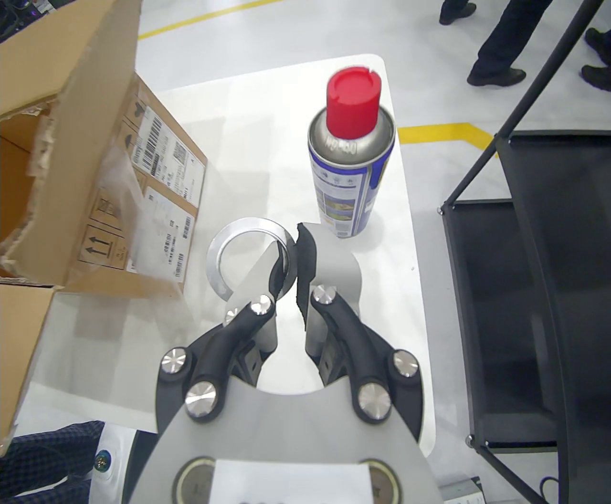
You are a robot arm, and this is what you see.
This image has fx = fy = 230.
What's the distance to the spray can at (352, 190) from the camera position?
[a] 356 millimetres
[b] 177 millimetres
b
What is the depth value of the point at (387, 28)?
[a] 1240 millimetres
[b] 598 millimetres
a
From the spray can at (352, 190), how far is the point at (295, 78)?
[a] 190 millimetres
[b] 334 millimetres
b
Say which is more distant from the camera: the point at (171, 64) or the point at (254, 285).
[a] the point at (254, 285)
[b] the point at (171, 64)
b
what is distance of the point at (521, 285) to the camera
[a] 999 millimetres
[b] 445 millimetres
[c] 667 millimetres
c
Can you tell me which is farther away, the point at (295, 78) or the point at (340, 410)?
[a] the point at (340, 410)
[b] the point at (295, 78)
b
Tell me the distance from the camera to the point at (187, 464).
[a] 24 millimetres
[b] 47 millimetres
[c] 6 millimetres
[d] 12 millimetres
b
